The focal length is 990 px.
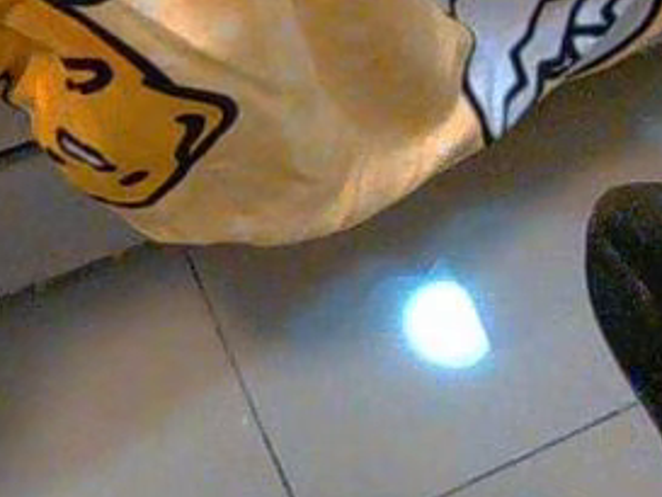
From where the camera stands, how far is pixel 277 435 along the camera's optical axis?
2.428 ft

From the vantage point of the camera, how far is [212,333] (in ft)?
2.461

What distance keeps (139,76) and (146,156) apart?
0.048 m

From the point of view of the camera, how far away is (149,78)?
0.324 meters

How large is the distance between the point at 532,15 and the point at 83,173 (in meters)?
0.265

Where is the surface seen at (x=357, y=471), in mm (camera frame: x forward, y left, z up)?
(745, -16, -159)

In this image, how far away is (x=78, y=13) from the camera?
29.8 centimetres

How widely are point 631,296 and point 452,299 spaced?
69.8 cm

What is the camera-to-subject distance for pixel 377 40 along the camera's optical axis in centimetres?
37.5

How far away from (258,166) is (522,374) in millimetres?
449

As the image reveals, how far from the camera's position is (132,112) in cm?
34.2

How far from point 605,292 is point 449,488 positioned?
0.670 m

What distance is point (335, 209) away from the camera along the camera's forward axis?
1.502 feet

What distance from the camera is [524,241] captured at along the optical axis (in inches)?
32.25

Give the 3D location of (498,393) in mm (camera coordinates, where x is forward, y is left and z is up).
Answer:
(779, -122, -107)

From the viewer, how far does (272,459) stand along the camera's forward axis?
735 millimetres

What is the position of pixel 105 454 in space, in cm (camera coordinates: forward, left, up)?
(71.1, 16.2, -14.7)
